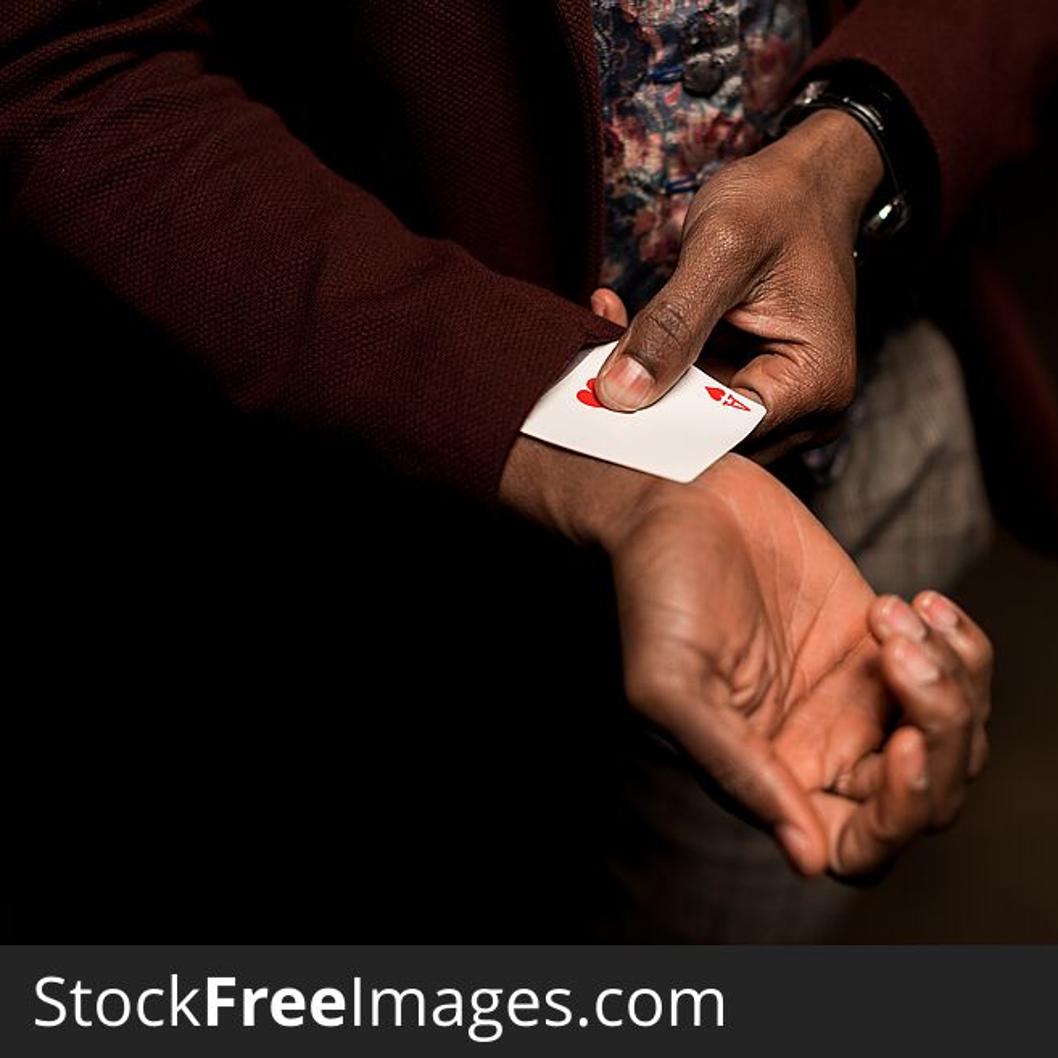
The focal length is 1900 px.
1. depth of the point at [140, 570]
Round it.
73cm, roughly.
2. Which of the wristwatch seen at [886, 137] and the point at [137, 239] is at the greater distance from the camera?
Looks like the wristwatch seen at [886, 137].
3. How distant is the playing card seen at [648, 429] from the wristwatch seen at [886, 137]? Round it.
Best guess: 16cm.
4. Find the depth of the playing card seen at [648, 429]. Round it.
Maybe 60cm.
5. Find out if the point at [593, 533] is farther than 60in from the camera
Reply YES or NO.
NO.
